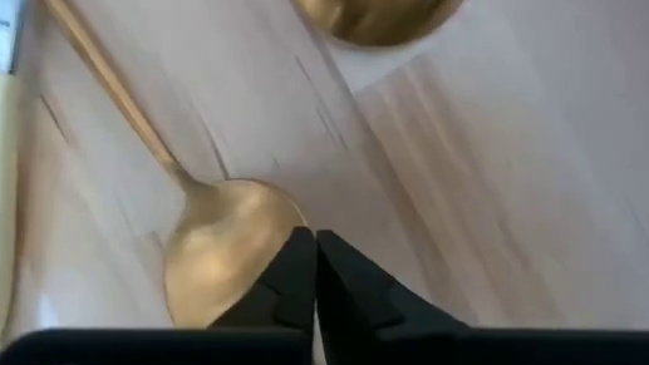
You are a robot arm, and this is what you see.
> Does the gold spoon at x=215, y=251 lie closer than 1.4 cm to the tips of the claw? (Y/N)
N.
